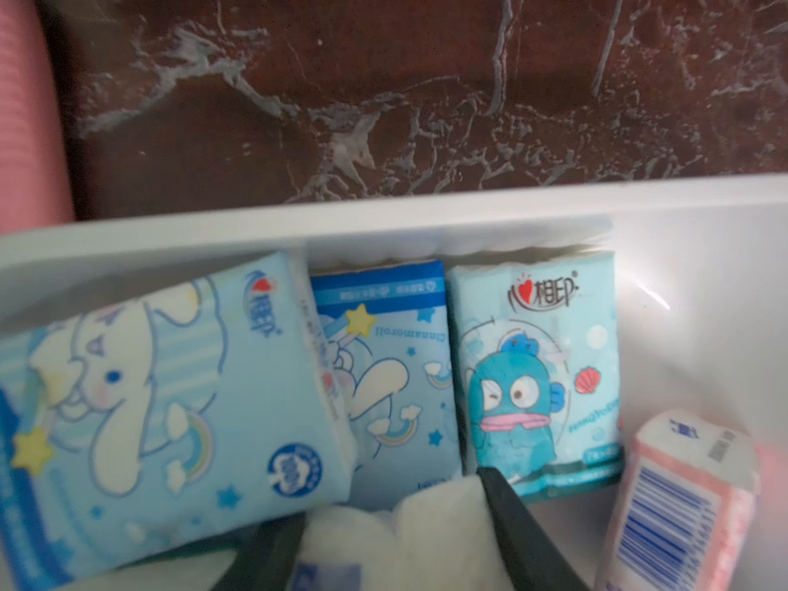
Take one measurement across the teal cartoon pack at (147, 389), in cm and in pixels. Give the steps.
True size ≈ 5.0 cm
Opposite edges: (122, 303), (192, 540)
Apparent size = √((192 - 122)² + (540 - 303)²) = 247 px
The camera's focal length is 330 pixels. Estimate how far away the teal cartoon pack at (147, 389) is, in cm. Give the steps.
Distance = focal length × true size / apparent size = 330 × 5.0 / 247 = 6.7 cm
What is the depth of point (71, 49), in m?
0.120
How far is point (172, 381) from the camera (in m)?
0.069
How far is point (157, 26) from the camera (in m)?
0.121
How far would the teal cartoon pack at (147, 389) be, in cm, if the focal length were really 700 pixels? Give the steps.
Distance = focal length × true size / apparent size = 700 × 5.0 / 247 = 14.2 cm
